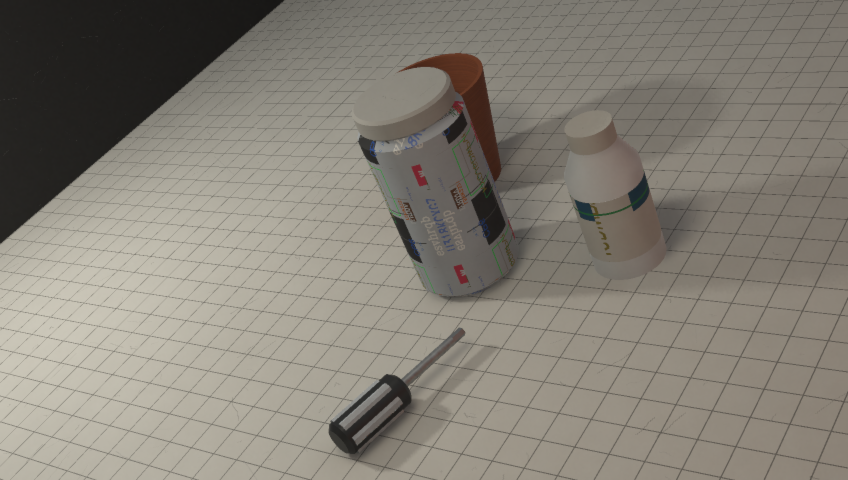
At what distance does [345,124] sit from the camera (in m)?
1.081

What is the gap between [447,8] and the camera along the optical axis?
1.217m

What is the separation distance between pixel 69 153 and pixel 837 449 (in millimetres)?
849

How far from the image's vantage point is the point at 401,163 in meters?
0.736

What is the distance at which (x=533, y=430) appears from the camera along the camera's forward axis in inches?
26.54

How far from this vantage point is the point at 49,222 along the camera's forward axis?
3.721 feet

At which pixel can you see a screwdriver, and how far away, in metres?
[381, 404], 0.708 metres

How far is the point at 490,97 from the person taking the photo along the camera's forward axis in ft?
3.358

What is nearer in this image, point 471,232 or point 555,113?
point 471,232

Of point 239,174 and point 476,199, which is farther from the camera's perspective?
point 239,174

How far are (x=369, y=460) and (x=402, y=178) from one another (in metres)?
0.177

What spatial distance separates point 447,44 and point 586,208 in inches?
17.91

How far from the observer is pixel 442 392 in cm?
72.9

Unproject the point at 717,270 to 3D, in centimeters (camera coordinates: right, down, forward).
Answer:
(18.3, 1.9, 73.1)

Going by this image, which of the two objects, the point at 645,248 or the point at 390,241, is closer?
the point at 645,248

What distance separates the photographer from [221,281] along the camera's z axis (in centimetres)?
93.1

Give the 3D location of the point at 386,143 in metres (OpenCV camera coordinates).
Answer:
(-0.024, -0.061, 0.735)

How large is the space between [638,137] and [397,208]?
22.5 cm
